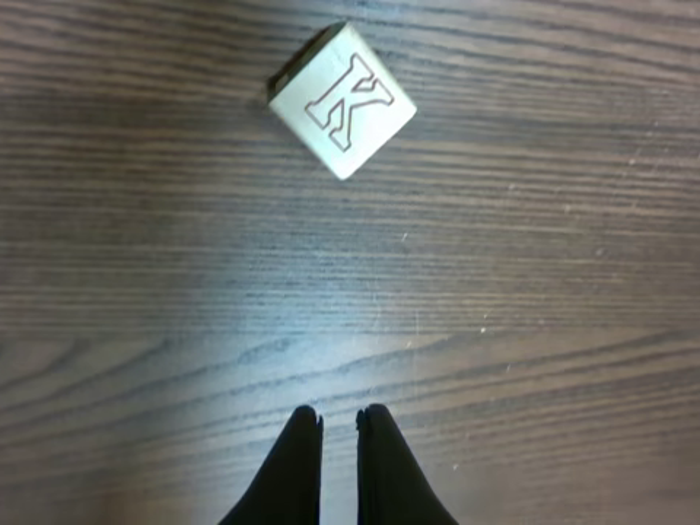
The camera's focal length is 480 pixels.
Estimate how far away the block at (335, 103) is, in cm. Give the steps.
Actual span ≈ 2.9 cm
Edge pixels: (300, 137), (380, 62)
Span in pixels = √((380 - 300)² + (137 - 62)²) = 110 px
Depth = focal length · actual span / span in pixels = 480 · 2.9 / 110 = 12.7 cm
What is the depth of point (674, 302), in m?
0.212
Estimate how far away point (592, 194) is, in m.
0.182
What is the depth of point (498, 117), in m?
0.165
